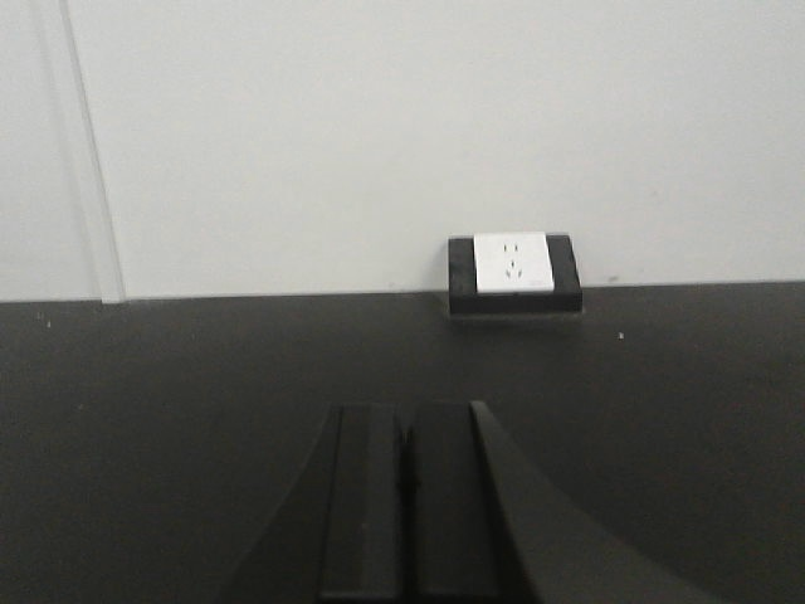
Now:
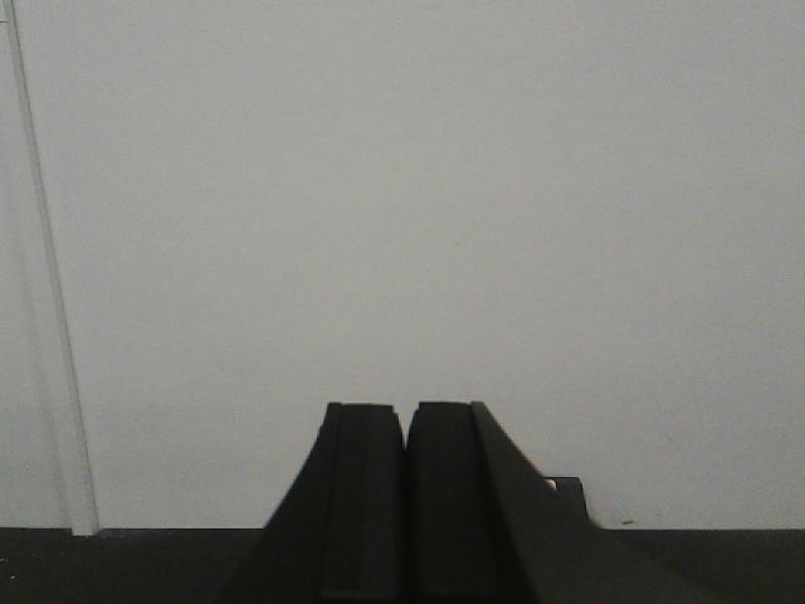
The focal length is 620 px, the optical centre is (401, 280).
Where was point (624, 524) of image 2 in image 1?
[610, 280]
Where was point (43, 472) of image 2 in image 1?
[70, 247]
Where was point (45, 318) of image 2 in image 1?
[60, 90]
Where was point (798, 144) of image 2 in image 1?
out of view
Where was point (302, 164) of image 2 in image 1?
out of view
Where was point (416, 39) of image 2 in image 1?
out of view
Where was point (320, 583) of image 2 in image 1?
on the gripper
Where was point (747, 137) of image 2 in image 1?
out of view
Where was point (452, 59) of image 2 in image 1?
out of view
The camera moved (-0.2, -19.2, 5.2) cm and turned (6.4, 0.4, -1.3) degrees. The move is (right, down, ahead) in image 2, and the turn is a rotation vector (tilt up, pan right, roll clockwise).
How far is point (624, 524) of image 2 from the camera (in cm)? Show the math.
In image 1: (610, 280)
Lens distortion: small
With the camera's turn undone = (610, 280) rotated by (-6.4, -0.4, 1.3) degrees = (606, 354)
Shift in y = 354 - 524 = -170 px
Pixels from centre = 354 - 280 = 74 px
Depth = (focal length · move down - pixels from centre · move ahead) / shift = (620 · (-19.2) - 74 · 5.2) / (-170) = (-11904 - 384.8) / (-170) = -12288.8 / (-170) = 72.3 cm
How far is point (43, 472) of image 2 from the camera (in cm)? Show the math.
In image 1: (70, 247)
Lens distortion: small
With the camera's turn undone = (70, 247) rotated by (-6.4, -0.4, 1.3) degrees = (65, 309)
Shift in y = 309 - 472 = -163 px
Pixels from centre = 309 - 280 = 29 px
Depth = (focal length · move down - pixels from centre · move ahead) / shift = (620 · (-19.2) - 29 · 5.2) / (-163) = (-11904 - 150.8) / (-163) = -12054.8 / (-163) = 74.0 cm
